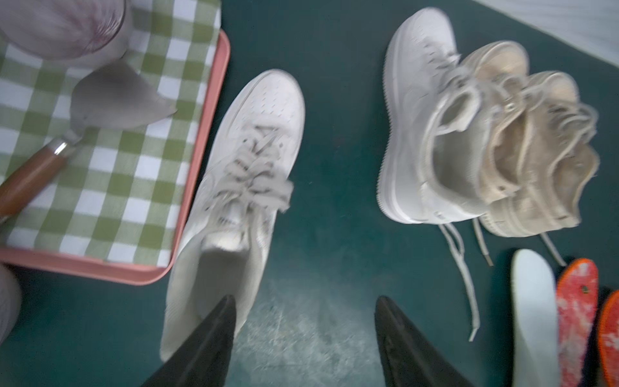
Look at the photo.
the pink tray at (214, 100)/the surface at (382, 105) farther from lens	the surface at (382, 105)
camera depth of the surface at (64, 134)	22 centimeters
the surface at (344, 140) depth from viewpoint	30 centimeters
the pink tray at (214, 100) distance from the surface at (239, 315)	23 centimeters
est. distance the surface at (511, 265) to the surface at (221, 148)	44 centimeters
